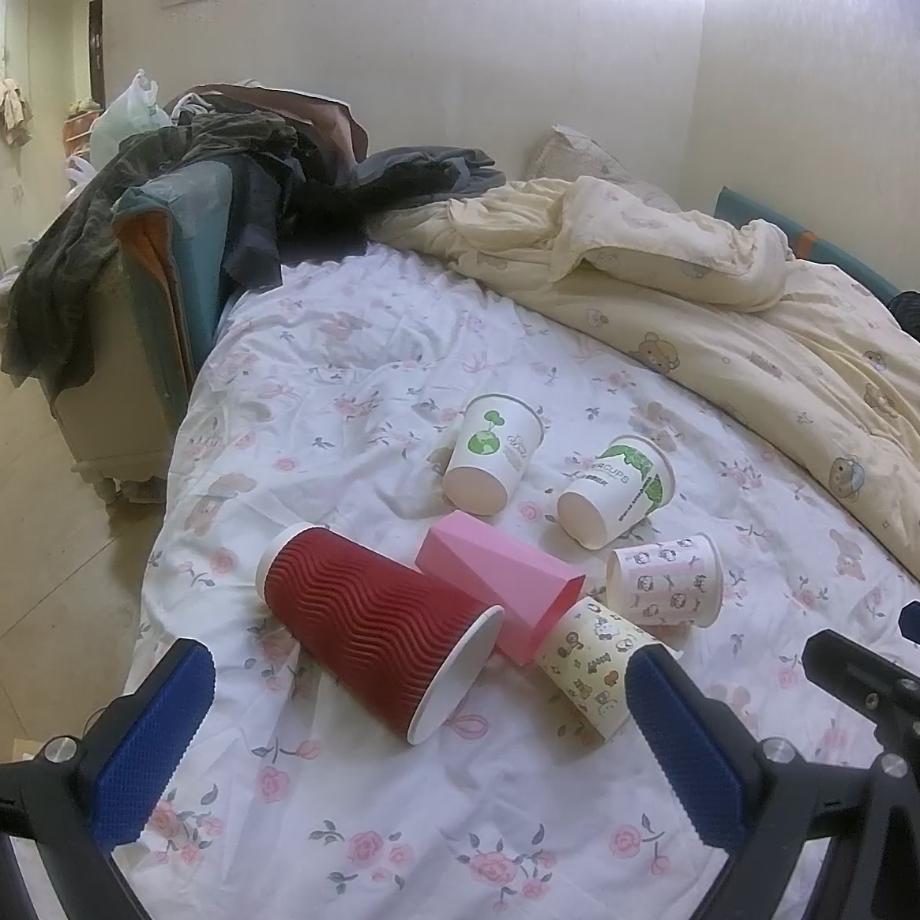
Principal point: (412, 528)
Query: Determine the 3D coordinates of the red ribbed cup in the camera frame, defined as x right, y down, z forward, and express them in centimeters.
Result: (-0.7, 6.2, 22.2)
